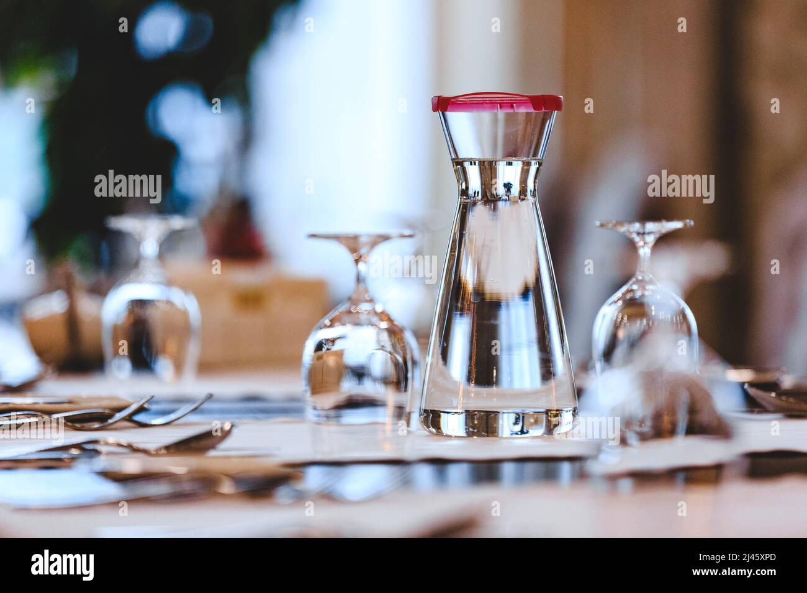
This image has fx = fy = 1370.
In the real world, how long is the red plastic lid on carafe located at (x=496, y=102), in m? Leave out the unit.
0.094
From end to end, how long is the carafe neck located at (x=497, y=179), in m? Leave out the unit.
0.060
Tell me the actual length of the glass water carafe located at (x=497, y=279). Measure in m. Leave out the unit.
0.249
